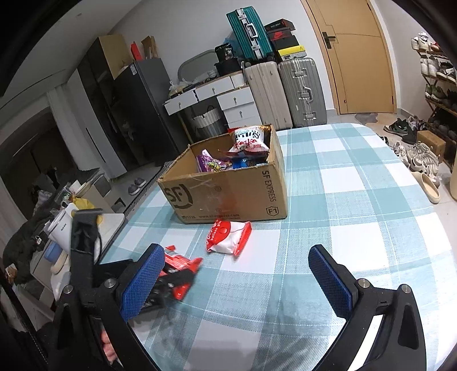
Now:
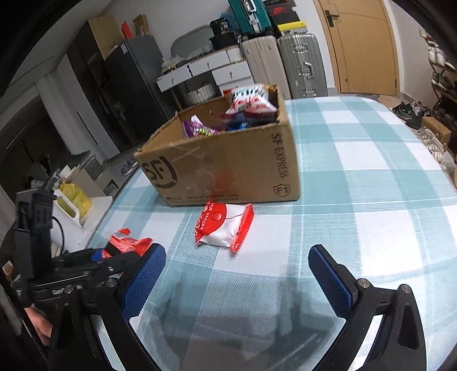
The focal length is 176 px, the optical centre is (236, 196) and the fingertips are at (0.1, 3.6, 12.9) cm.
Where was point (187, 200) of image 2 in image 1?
[199, 218]
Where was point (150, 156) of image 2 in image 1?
[171, 183]
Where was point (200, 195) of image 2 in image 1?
[210, 214]
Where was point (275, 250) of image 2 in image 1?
[266, 256]
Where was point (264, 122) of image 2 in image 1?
[259, 159]
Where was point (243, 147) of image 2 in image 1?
[242, 180]
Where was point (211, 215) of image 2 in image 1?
[219, 229]
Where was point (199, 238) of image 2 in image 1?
[209, 247]
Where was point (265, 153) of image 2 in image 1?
[258, 184]
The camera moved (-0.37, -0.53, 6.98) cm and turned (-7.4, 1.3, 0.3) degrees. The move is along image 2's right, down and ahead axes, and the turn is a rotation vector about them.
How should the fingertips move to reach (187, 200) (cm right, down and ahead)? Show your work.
In image 1: (199, 218)
Lens distortion: small
With the camera's turn undone = (199, 218) rotated by (7.4, -1.3, -0.3) degrees = (195, 195)
Shift in x = 195 - 187 = 8 px, too small to triangulate
Depth ≈ 26.1 cm
Right of the camera ≈ -7.6 cm
Down from the camera ≈ 0.5 cm
From the fingertips = (right, down, depth) - fingertips = (-7.6, 0.5, 26.1) - (0.1, 3.6, 12.9) = (-7.7, -3.1, 13.2) cm
Would closing now pinch that exact spot? no
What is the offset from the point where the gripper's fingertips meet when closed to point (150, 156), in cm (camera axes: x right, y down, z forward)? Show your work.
In image 1: (171, 183)
Lens distortion: too large to triangulate
Depth ≈ 20.6 cm
Right of the camera ≈ -11.3 cm
Down from the camera ≈ -5.3 cm
From the fingertips = (right, down, depth) - fingertips = (-11.3, -5.3, 20.6) - (0.1, 3.6, 12.9) = (-11.4, -8.9, 7.7) cm
Would closing now pinch that exact spot? no
